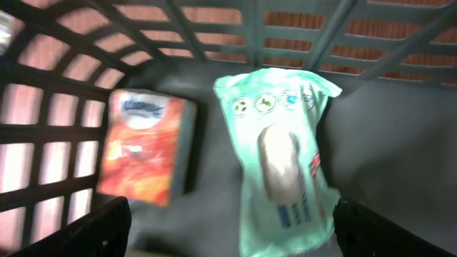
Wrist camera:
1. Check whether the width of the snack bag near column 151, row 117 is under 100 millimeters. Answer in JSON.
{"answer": true}
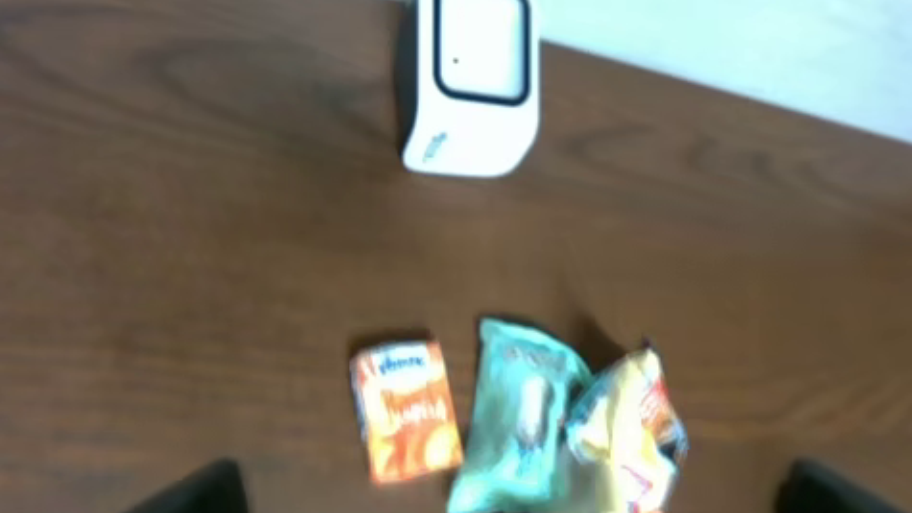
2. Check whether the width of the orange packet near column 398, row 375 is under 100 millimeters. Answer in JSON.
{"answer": true}
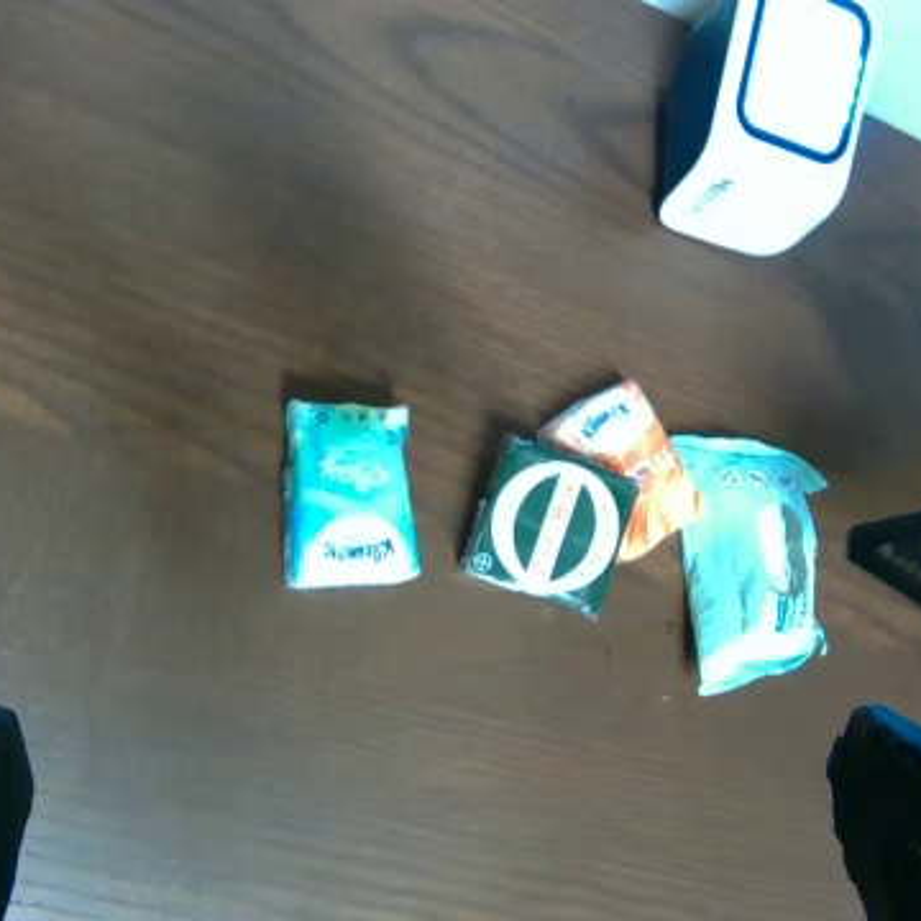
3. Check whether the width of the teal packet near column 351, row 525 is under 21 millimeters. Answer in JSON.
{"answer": false}
